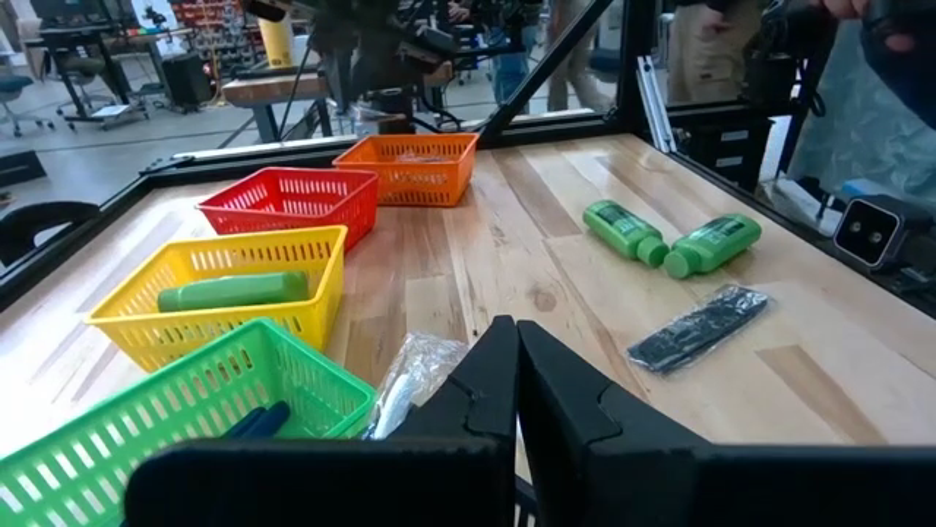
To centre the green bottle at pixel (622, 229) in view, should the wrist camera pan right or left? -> right
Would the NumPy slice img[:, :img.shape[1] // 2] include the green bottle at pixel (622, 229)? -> no
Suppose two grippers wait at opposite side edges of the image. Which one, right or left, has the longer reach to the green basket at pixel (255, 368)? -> right
